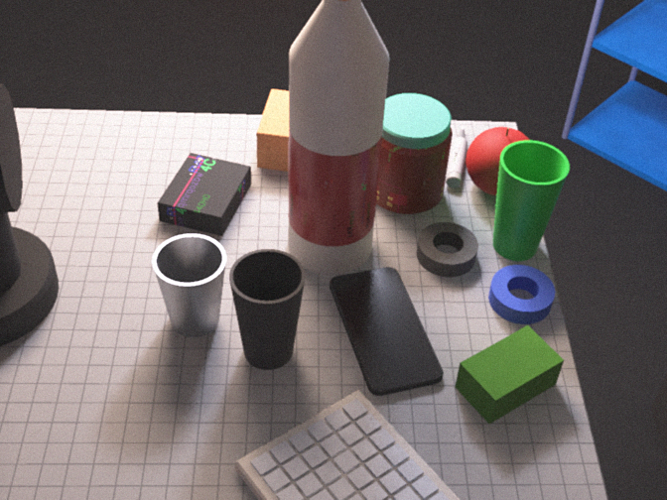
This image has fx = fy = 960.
Where along the depth axis is the cup at [191, 265], counting from the camera in centimeters? No need to be exact. -> 91 centimeters.
What is the depth value of the marker at [457, 160] in centimeters? No need to be exact. -> 109 centimeters.
how far is the marker at [457, 160] from the block at [508, 374] in real life
(Unit: centimeters) No need to be exact. -> 32 centimeters.
Estimate how far from the lens the block at [508, 374] is. (Unit: centimeters) No need to be exact. -> 85 centimeters.
